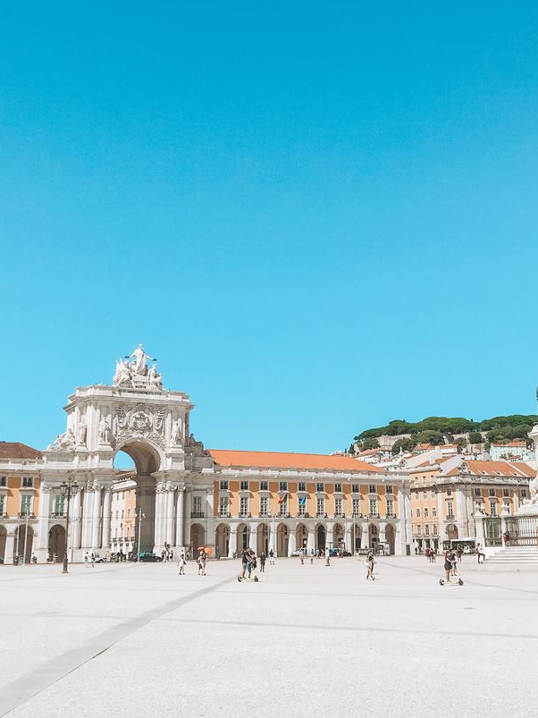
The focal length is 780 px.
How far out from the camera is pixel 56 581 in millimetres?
38153

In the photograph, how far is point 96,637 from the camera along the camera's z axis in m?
14.6

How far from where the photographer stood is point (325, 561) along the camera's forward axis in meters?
70.1

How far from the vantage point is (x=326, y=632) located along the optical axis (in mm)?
15221

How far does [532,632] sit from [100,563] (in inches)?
2614

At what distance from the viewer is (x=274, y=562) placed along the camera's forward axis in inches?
2865

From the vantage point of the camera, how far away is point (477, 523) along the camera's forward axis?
47.7m

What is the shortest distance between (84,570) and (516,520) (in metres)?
32.3

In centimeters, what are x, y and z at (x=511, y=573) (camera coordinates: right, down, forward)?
(1136, 1003, 3631)

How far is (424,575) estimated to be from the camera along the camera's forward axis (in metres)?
39.9

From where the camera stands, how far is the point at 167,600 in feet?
80.1

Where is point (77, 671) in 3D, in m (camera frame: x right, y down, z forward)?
(-2.69, 4.38, 11.01)

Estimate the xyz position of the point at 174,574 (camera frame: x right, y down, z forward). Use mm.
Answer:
(-5764, 13190, 47843)

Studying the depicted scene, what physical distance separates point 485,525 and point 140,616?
3185cm

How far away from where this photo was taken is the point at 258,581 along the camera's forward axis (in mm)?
37513
